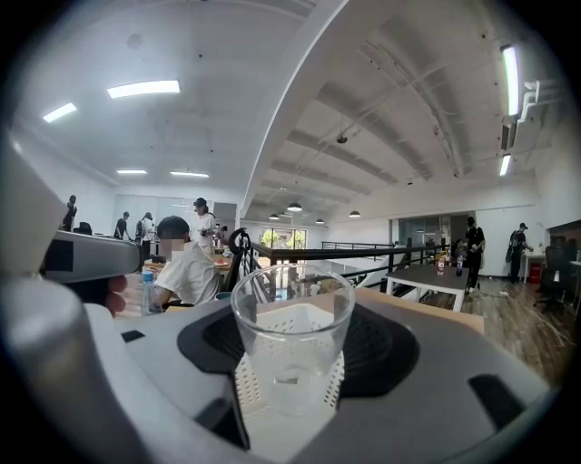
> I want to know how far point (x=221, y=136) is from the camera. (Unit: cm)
291.5 centimeters
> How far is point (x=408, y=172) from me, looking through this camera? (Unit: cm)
384.2 centimeters
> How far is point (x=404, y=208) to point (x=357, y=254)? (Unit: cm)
507.8 centimeters
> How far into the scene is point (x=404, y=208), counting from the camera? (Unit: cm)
453.0 centimeters
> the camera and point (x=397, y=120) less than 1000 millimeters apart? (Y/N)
N
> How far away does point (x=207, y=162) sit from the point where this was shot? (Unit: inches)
161.4 inches
